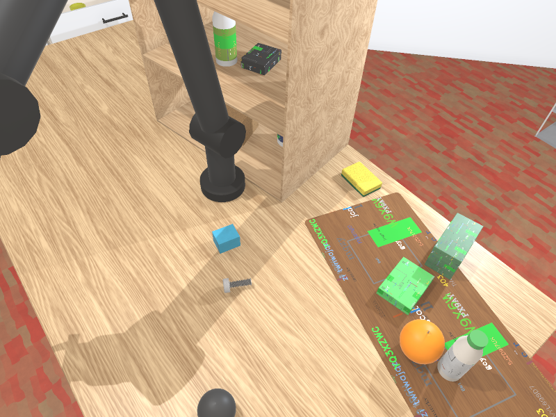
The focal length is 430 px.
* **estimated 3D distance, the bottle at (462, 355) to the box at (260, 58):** 80.0 centimeters
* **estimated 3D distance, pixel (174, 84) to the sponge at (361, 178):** 61.6 centimeters
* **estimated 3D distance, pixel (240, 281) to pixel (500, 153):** 207.1 centimeters
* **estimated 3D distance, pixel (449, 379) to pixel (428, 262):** 25.7 centimeters
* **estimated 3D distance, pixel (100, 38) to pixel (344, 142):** 103.3 centimeters
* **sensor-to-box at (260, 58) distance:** 106.9 centimeters
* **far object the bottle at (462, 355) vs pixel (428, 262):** pixel (428, 262)
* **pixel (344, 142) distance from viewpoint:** 121.1 centimeters
